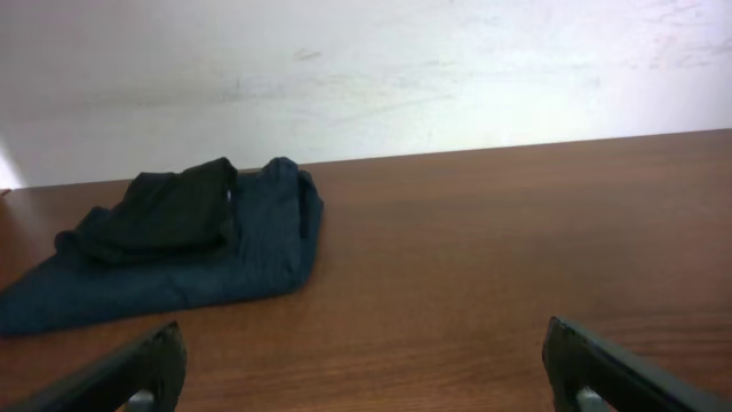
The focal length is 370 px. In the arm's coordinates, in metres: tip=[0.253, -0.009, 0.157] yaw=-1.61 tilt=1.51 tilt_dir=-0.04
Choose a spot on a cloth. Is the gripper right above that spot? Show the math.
Cloth: pixel (77, 291)
Going straight down, the gripper lands: below the picture
Error right in the picture: about -0.262 m
Error up in the picture: about 0.176 m
Picture right, in the arm's axes = (cos(yaw), sin(yaw)) = (cos(-1.61), sin(-1.61)) = (-0.039, -0.999)
Picture up, in the arm's axes = (-sin(yaw), cos(yaw)) = (0.999, -0.039)
Move = error right * picture right + error up * picture up = -0.262 * (-0.039, -0.999) + 0.176 * (0.999, -0.039) = (0.186, 0.255) m
New position = tip + move = (0.253, -0.009) + (0.186, 0.255) = (0.439, 0.246) m
Distance to move = sqrt(0.186^2 + 0.255^2) = 0.316 m
Lined up (within 0.02 m)? 0.316 >= 0.02, so no
